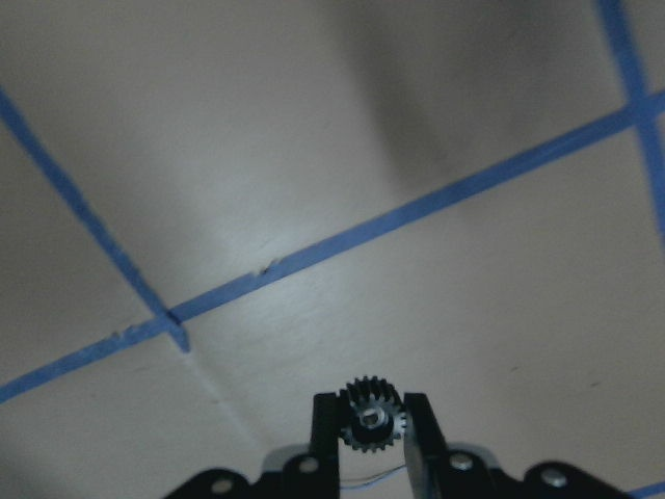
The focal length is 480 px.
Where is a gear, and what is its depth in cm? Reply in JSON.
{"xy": [375, 413], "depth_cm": 14.6}
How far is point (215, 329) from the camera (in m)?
0.24
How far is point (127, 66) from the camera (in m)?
0.19
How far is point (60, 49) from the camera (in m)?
0.18
